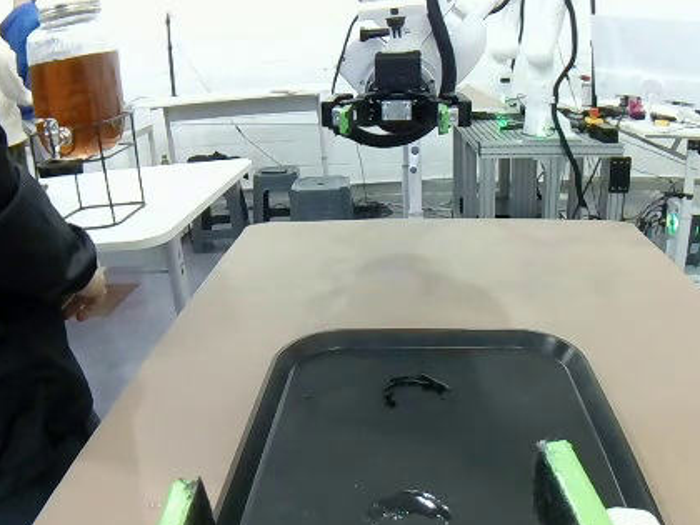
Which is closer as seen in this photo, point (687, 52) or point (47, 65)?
point (47, 65)

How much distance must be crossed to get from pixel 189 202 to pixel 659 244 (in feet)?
7.456

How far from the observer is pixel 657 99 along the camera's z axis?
2.181 metres

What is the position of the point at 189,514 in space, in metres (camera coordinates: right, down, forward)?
(-0.036, 0.055, 0.122)

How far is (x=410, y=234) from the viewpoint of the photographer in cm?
83.2

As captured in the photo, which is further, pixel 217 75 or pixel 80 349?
pixel 217 75

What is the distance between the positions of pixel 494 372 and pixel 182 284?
782mm

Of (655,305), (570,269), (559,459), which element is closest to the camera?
(559,459)

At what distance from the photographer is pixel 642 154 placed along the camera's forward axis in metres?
2.669

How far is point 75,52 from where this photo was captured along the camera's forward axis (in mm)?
850

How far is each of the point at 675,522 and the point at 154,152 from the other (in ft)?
11.706

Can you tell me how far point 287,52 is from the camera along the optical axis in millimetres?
3482

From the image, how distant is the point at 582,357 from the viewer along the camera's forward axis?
0.476 metres

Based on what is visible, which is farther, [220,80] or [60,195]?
[220,80]

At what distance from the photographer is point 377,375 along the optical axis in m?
0.500

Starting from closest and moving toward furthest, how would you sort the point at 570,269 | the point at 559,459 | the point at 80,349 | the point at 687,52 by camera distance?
the point at 559,459, the point at 570,269, the point at 687,52, the point at 80,349

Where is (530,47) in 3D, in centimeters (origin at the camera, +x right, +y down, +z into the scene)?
(70.9, -85.3, 221.2)

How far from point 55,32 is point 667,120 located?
2.312m

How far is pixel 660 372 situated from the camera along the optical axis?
475 millimetres

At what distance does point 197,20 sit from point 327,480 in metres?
3.586

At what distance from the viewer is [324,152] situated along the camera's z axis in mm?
3412

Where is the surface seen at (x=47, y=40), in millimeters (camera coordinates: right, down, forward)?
(-481, -358, 838)

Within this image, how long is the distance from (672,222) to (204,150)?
2655 millimetres
